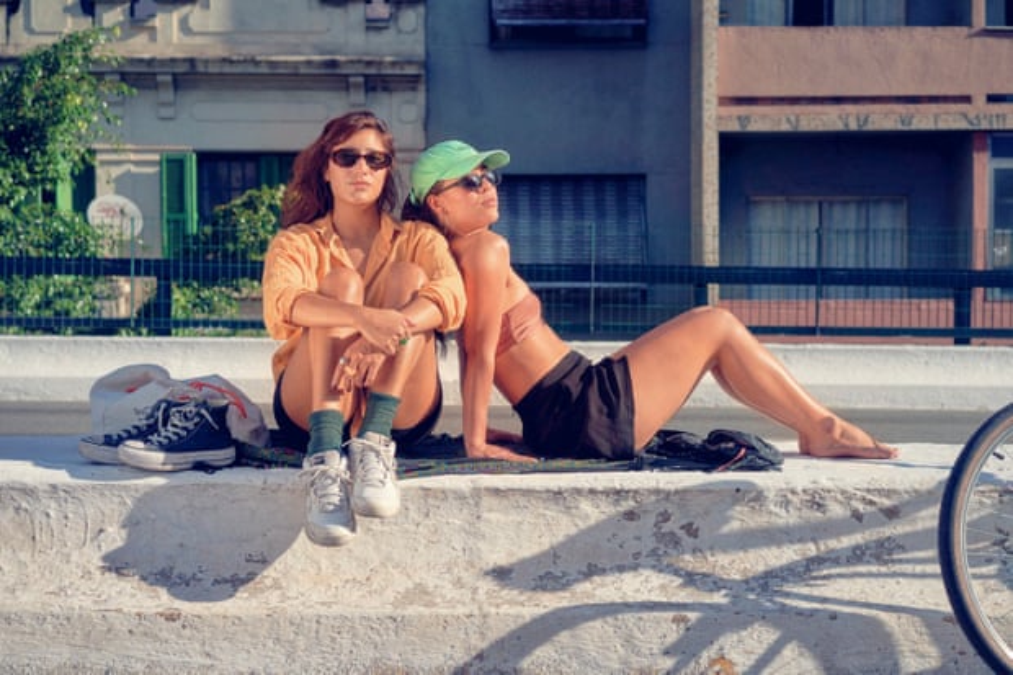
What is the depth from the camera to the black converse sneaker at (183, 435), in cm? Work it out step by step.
Edge pixels: (117, 451), (235, 442)
Real span across the view ~ 35.3 cm
Span in the image = sqrt((235 - 117)**2 + (451 - 442)**2) = 118 px
Focal length ~ 1250 px
Distance from the camera = focal length * real span / span in the image = 1250 * 35.3 / 118 = 373.9 cm
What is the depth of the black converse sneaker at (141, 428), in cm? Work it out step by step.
Edge pixels: (80, 455), (189, 400)
Real span across the view ~ 37.0 cm
Span in the image = sqrt((189 - 80)**2 + (455 - 400)**2) = 122 px
Distance from the camera = focal length * real span / span in the image = 1250 * 37.0 / 122 = 379.1 cm
